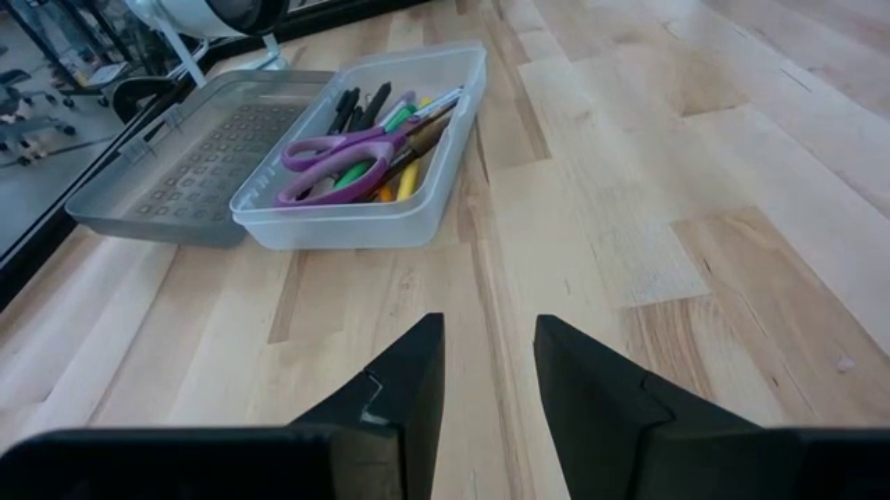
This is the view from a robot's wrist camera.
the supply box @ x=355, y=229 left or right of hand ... Left
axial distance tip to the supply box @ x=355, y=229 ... 15.3 centimeters
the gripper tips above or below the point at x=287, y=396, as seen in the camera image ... Above
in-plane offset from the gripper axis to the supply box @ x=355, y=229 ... Left by 6.5 centimeters, down by 2.0 centimeters
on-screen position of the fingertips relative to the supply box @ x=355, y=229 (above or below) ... Below
